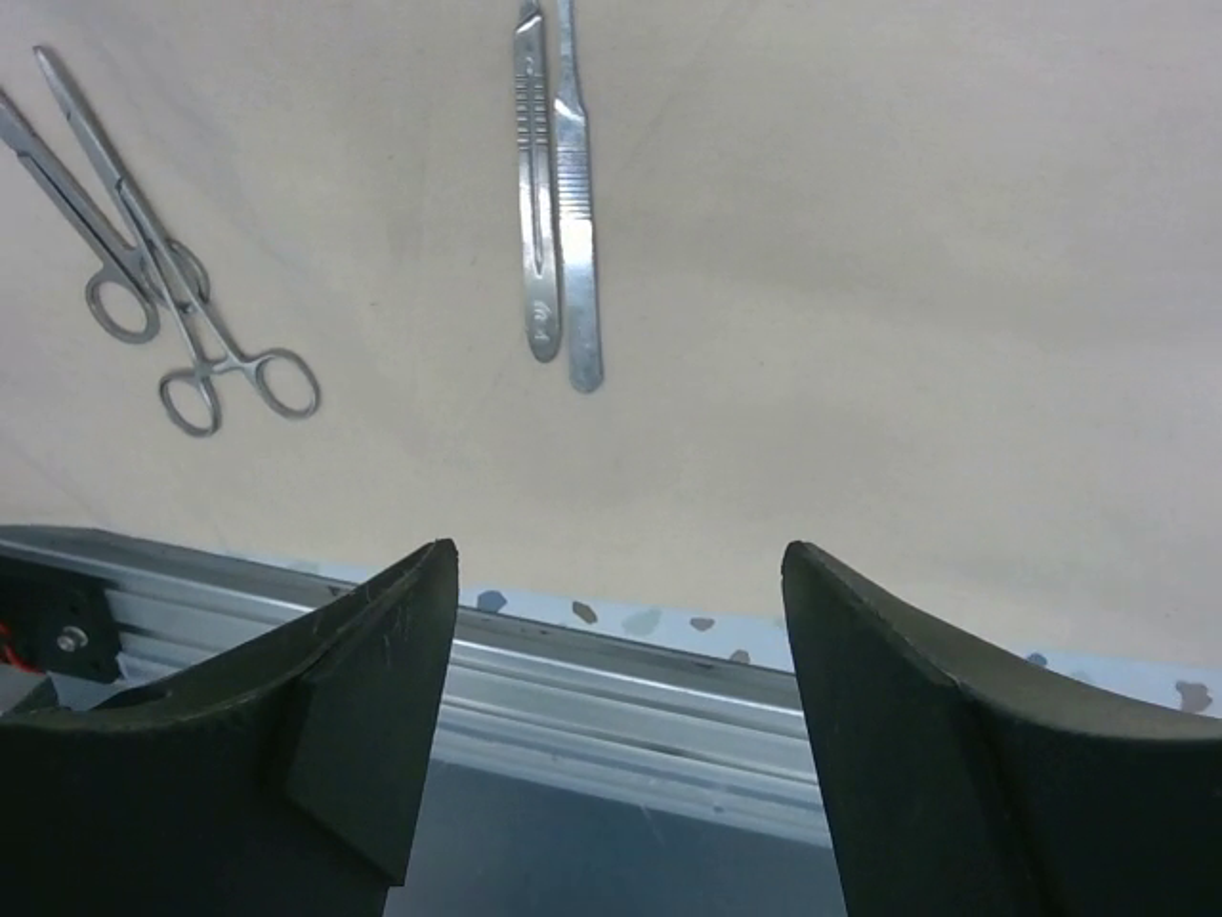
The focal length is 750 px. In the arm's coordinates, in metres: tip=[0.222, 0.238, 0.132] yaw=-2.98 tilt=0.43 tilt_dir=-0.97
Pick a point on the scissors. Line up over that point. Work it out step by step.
Scissors: pixel (155, 268)
Where the gripper would land: (691, 356)
Error right in the image ≈ -0.196 m
Error up in the image ≈ 0.024 m
Image right, in the arm's axes = (cos(yaw), sin(yaw)) = (cos(-2.98), sin(-2.98)) = (-0.987, -0.161)
Image up, in the arm's axes = (-sin(yaw), cos(yaw)) = (0.161, -0.987)
Move = error right × image right + error up × image up = -0.196 × (-0.987, -0.161) + 0.024 × (0.161, -0.987) = (0.197, 0.008) m
New position = tip + move = (0.222, 0.238) + (0.197, 0.008) = (0.419, 0.246) m
Distance to move = √(0.197² + 0.008²) = 0.197 m
Lined up to begin with (within 0.02 m)? 0.197 ≥ 0.02, so no
